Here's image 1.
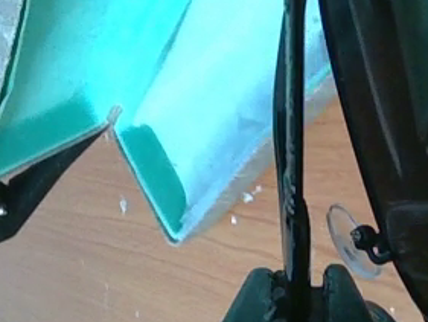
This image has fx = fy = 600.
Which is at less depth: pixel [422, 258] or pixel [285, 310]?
pixel [285, 310]

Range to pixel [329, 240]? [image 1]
21.2 cm

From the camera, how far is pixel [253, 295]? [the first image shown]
8.3 cm

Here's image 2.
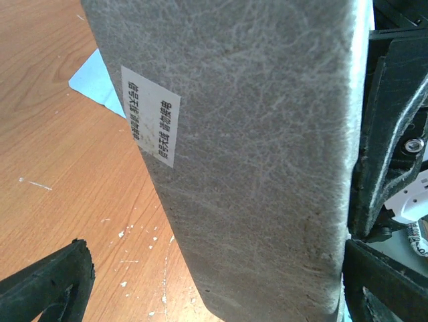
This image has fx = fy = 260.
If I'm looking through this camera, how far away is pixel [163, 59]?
7.4 cm

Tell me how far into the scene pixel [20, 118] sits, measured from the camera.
31.1 cm

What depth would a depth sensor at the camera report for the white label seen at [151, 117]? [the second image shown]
9.1 cm

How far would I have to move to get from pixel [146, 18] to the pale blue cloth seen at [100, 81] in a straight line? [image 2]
37.8 cm

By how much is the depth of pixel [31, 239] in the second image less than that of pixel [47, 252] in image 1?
20.8 cm

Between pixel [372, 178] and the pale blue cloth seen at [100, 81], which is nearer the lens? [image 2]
pixel [372, 178]

